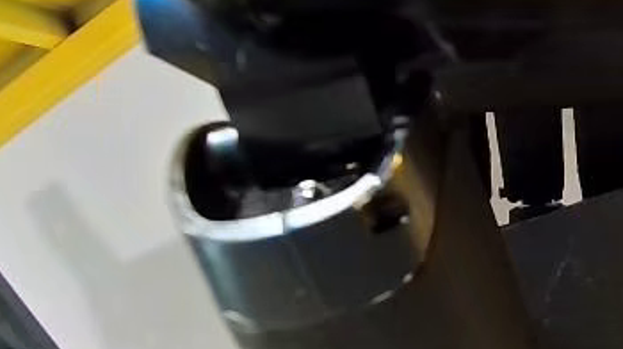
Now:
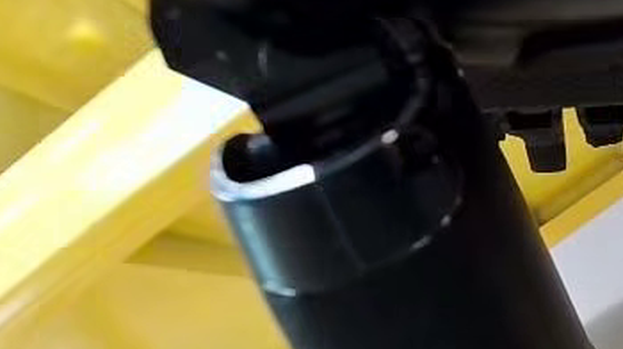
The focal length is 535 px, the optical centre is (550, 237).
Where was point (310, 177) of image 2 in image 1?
moved
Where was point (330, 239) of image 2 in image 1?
on the gripper
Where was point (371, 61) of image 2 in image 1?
on the gripper
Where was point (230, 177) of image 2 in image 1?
on the gripper
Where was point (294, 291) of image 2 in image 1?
on the gripper
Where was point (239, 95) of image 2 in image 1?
on the gripper
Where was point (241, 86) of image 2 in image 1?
on the gripper
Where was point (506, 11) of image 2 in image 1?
on the gripper
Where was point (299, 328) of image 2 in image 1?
on the gripper
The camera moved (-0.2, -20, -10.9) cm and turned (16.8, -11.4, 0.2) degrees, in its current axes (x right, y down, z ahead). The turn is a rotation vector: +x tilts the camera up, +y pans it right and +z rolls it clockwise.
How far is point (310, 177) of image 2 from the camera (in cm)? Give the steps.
Same point in image 1: it moved, so can't triangulate
Depth ≈ 5.4 cm
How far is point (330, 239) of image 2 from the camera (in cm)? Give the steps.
Same point in image 1: it moves with the camera, so can't triangulate
Depth ≈ 5.7 cm
